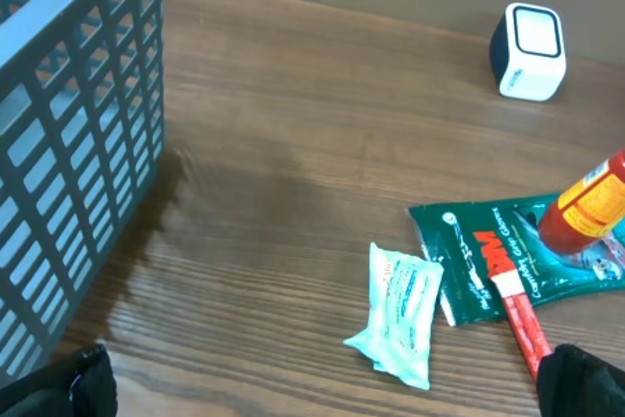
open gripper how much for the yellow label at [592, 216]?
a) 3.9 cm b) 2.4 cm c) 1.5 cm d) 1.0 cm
a

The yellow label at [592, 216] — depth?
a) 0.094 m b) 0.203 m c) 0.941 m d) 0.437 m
d

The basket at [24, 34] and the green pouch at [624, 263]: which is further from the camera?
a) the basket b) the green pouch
b

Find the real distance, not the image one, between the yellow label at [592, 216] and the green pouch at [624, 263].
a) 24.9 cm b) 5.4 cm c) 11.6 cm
c

